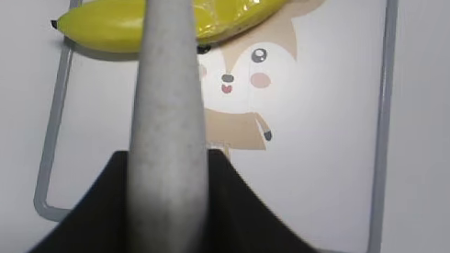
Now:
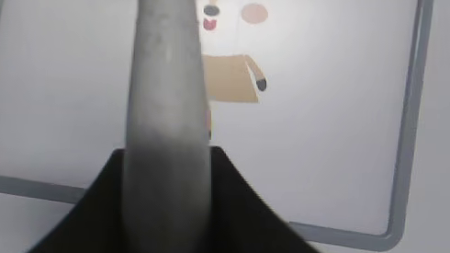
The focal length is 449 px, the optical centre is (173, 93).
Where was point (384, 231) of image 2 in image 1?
[365, 251]
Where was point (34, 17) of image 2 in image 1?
[92, 84]
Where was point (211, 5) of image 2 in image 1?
[227, 74]
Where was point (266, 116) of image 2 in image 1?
[272, 158]
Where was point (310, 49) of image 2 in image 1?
[303, 106]
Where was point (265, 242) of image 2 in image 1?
on the gripper
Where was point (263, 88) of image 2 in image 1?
[269, 138]
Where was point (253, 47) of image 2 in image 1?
[260, 105]
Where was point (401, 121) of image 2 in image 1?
[375, 162]
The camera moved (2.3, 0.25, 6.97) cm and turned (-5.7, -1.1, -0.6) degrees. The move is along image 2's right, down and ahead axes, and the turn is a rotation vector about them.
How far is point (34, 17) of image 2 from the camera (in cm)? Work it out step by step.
Match in image 1: (92, 84)
Lens distortion: small
Without the rotation = (92, 84) rotated by (5.7, 1.1, 0.6) degrees = (101, 38)
Disparity in x = 101 - 34 = 67 px
Pixels from centre = 101 - 173 = -72 px
Depth = (focal length × move right - pixels from centre × move ahead) / disparity = (449 × 2.3 - (-72) × 6.97) / 67 = (1032.7 - (-501.84)) / 67 = 1534.54 / 67 = 22.9 cm
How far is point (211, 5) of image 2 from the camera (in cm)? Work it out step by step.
Match in image 1: (227, 74)
Lens distortion: small
Without the rotation = (227, 74) rotated by (5.7, 1.1, 0.6) degrees = (237, 29)
Disparity in x = 237 - 211 = 26 px
Pixels from centre = 237 - 173 = 64 px
Depth = (focal length × move right - pixels from centre × move ahead) / disparity = (449 × 2.3 - 64 × 6.97) / 26 = (1032.7 - 446.08) / 26 = 586.62 / 26 = 22.6 cm
